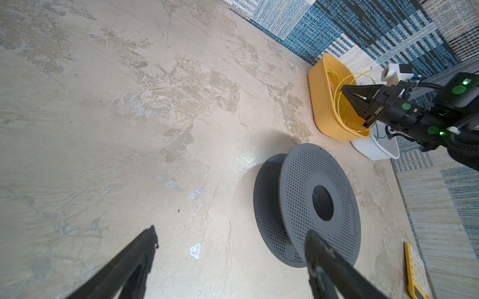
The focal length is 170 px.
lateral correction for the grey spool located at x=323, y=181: Right.
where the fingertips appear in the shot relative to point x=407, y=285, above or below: Above.
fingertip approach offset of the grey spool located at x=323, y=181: 0.178 meters.
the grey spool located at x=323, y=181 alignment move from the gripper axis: Right: 0.172 meters, down: 0.103 meters.
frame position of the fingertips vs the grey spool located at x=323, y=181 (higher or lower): Lower.
